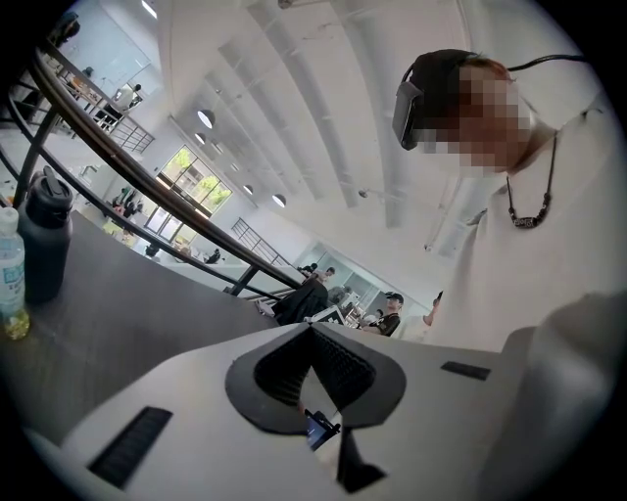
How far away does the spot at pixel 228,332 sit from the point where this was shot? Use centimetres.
50.5 centimetres

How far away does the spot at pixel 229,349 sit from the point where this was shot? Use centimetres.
6.0 centimetres

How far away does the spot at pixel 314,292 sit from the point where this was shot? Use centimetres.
136.5 centimetres

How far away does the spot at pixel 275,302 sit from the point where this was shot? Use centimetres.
122.6 centimetres

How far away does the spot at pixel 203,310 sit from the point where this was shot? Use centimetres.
48.5 centimetres

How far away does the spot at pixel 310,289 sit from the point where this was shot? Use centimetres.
135.5 centimetres

